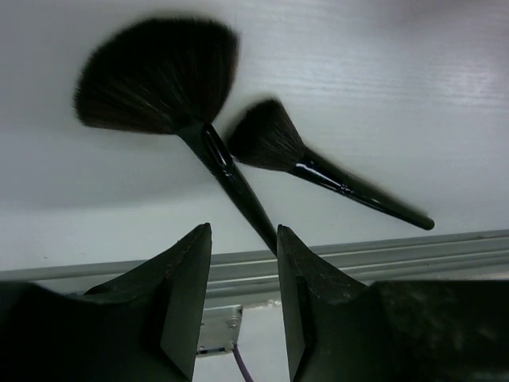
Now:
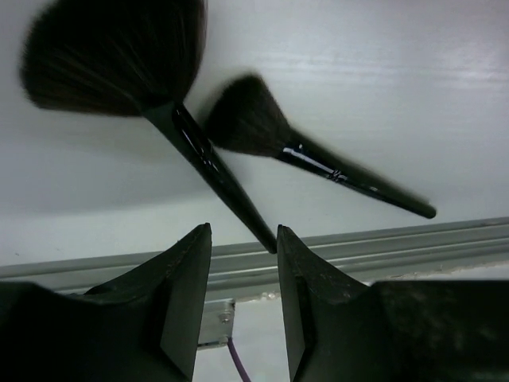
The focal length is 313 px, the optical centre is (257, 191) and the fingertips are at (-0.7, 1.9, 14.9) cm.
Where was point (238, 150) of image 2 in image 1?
[256, 164]
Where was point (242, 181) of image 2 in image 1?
[258, 192]
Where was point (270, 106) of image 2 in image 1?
[287, 126]
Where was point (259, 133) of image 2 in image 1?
[276, 150]
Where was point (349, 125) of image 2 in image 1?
[356, 144]
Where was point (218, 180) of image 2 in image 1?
[237, 191]
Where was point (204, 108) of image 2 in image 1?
[229, 127]
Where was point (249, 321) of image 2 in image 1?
[255, 328]
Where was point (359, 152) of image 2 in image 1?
[365, 168]
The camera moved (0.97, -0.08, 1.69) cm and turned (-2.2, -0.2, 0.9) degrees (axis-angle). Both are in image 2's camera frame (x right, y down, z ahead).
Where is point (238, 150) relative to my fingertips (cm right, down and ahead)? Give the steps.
In image 1: (256, 164)
Lens distortion: small
Without the rotation = (256, 164) rotated by (2.2, 0.2, -0.9) degrees = (257, 152)
Shift in x = 257 - 238 = 19 px
Pixels from centre = 257 - 257 = 0 px
Depth = (focal length * move right - pixels from centre * move ahead) / shift = (313 * 0.97 - 0 * 1.69) / 19 = (303.61 - 0) / 19 = 303.61 / 19 = 16.0 cm
Right of the camera = (x - centre x) * depth / focal length = (238 - 257) * 16.0 / 313 = -1.0 cm
Down from the camera = (y - centre y) * depth / focal length = (150 - 191) * 16.0 / 313 = -2.1 cm
Offset = (right, down, depth) - fingertips = (-1.0, -2.1, 16.0) - (-0.7, 1.9, 14.9) = (-0.3, -4.0, 1.1) cm
Between the fingers? no
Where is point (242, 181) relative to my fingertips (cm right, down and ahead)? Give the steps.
In image 1: (258, 192)
Lens distortion: small
Without the rotation = (258, 192) rotated by (2.2, 0.2, -0.9) degrees = (259, 180)
Shift in x = 259 - 242 = 17 px
Pixels from centre = 259 - 257 = 2 px
Depth = (focal length * move right - pixels from centre * move ahead) / shift = (313 * 0.97 - 2 * 1.69) / 17 = (303.61 - 3.38) / 17 = 300.23 / 17 = 17.7 cm
Right of the camera = (x - centre x) * depth / focal length = (242 - 257) * 17.7 / 313 = -0.8 cm
Down from the camera = (y - centre y) * depth / focal length = (181 - 191) * 17.7 / 313 = -0.6 cm
Offset = (right, down, depth) - fingertips = (-0.8, -0.6, 17.7) - (-0.7, 1.9, 14.9) = (-0.1, -2.5, 2.8) cm
Between the fingers? no
